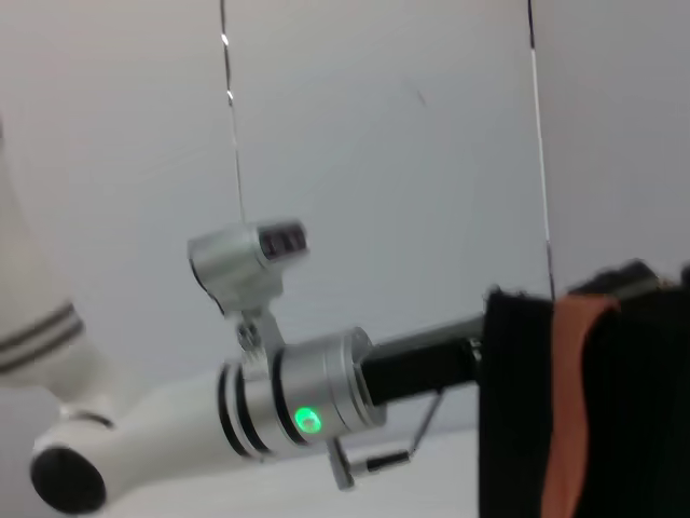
Question: What's the z-distance of the spot at pixel 441,414 from the camera? Answer in inches.
Answer: 34.1 inches.

Question: How far back from the lens is the spot at pixel 161,289? Answer in inches.
Answer: 30.8 inches.

Question: Who's closer to the camera, the spot at pixel 431,446 or the spot at pixel 671,163?
Answer: The spot at pixel 671,163.

Question: Estimate the camera's range to the spot at pixel 28,435. Answer in inches.
Answer: 29.2 inches.

Question: i need the depth for the spot at pixel 313,186
Answer in inches.
Answer: 32.4 inches.

Question: Can you tell how far the spot at pixel 588,44 is from the camera? Answer in inches.
Answer: 31.2 inches.

Question: Give an estimate of the distance between the spot at pixel 313,186 and the spot at pixel 671,163. Answer in inches.
Answer: 16.0 inches.

